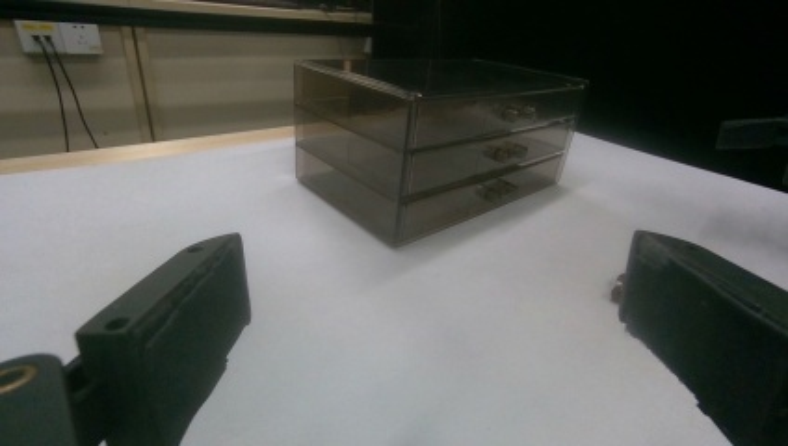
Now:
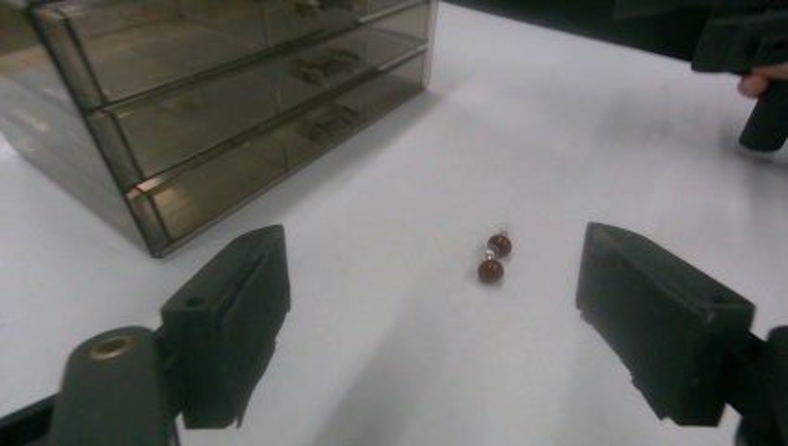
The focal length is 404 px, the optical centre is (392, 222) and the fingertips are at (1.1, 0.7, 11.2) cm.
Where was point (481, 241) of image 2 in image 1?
[612, 277]
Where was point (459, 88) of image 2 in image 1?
[583, 186]
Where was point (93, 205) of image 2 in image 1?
[356, 212]
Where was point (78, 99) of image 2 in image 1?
[407, 141]
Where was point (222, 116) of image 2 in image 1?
[446, 170]
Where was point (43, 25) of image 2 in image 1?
[412, 101]
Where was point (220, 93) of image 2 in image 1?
[449, 156]
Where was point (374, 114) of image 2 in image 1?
[522, 192]
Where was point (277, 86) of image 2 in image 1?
[475, 159]
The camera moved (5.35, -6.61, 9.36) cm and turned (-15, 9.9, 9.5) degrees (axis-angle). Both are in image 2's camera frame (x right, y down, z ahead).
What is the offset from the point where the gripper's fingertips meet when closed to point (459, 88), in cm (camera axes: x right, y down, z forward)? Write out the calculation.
Same point in image 1: (583, 186)
Lens distortion: small
Corrected for the turn = (583, 186) rotated by (15, -9.9, -9.5) degrees = (496, 54)
Disparity in x = 496 - 459 = 37 px
Pixels from centre = 496 - 392 = 104 px
Depth = (focal length * move right - pixels from centre * move ahead) / disparity = (404 * 5.35 - 104 * 9.36) / 37 = (2161.4 - 973.44) / 37 = 1187.96 / 37 = 32.1 cm
Right of the camera = (x - centre x) * depth / focal length = (459 - 392) * 32.1 / 404 = 5.3 cm
Down from the camera = (y - centre y) * depth / focal length = (88 - 222) * 32.1 / 404 = -10.6 cm
From the fingertips = (right, down, depth) - fingertips = (5.3, -10.6, 32.1) - (1.1, 0.7, 11.2) = (4.2, -11.3, 20.9) cm
Would closing now pinch that exact spot? no
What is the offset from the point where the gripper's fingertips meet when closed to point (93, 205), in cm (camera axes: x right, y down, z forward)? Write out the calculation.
Same point in image 1: (356, 212)
Lens distortion: small
Corrected for the turn = (356, 212) rotated by (15, -9.9, -9.5) degrees = (270, 114)
Disparity in x = 270 - 93 = 177 px
Pixels from centre = 270 - 392 = -122 px
Depth = (focal length * move right - pixels from centre * move ahead) / disparity = (404 * 5.35 - (-122) * 9.36) / 177 = (2161.4 - (-1141.92)) / 177 = 3303.32 / 177 = 18.7 cm
Right of the camera = (x - centre x) * depth / focal length = (93 - 392) * 18.7 / 404 = -13.8 cm
Down from the camera = (y - centre y) * depth / focal length = (205 - 222) * 18.7 / 404 = -0.8 cm
From the fingertips = (right, down, depth) - fingertips = (-13.8, -0.8, 18.7) - (1.1, 0.7, 11.2) = (-14.9, -1.5, 7.5) cm
Would closing now pinch that exact spot? no
